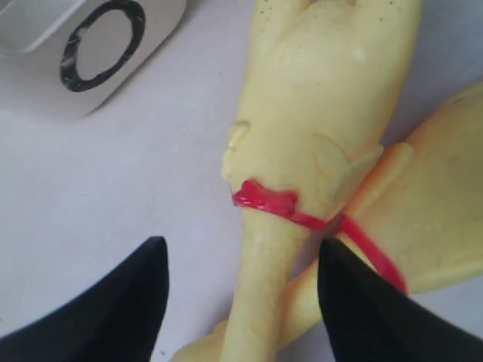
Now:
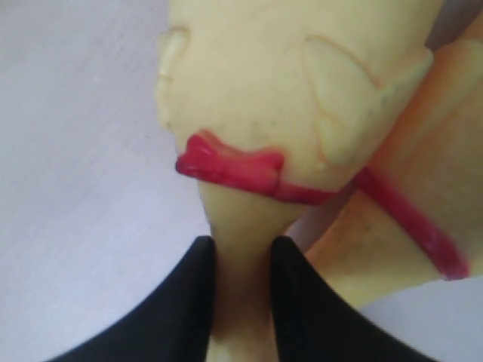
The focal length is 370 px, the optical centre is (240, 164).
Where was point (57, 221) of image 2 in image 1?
[130, 243]
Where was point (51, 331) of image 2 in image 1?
hidden
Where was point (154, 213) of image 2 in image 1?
[198, 243]
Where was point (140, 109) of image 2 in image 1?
[197, 171]
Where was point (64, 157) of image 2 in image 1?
[142, 199]
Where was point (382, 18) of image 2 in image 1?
[344, 128]
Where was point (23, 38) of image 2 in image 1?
[128, 121]
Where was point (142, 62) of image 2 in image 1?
[202, 141]
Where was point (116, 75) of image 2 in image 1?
[184, 148]
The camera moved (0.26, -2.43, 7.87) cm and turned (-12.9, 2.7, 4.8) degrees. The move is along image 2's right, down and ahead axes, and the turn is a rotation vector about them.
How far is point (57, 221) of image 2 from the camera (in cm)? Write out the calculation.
In image 1: (130, 243)
Lens distortion: small
With the camera's turn undone = (130, 243) rotated by (12.9, -2.7, -4.8) degrees = (117, 169)
Shift in x = 117 - 57 = 60 px
Pixels from centre = 117 - 240 = -123 px
Depth = (focal length * move right - pixels from centre * move ahead) / shift = (370 * 0.26 - (-123) * 7.87) / 60 = (96.2 - (-968.01)) / 60 = 1064.21 / 60 = 17.7 cm
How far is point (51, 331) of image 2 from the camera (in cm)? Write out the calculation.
In image 1: hidden, so can't triangulate
Depth by eye ≈ 18.5 cm
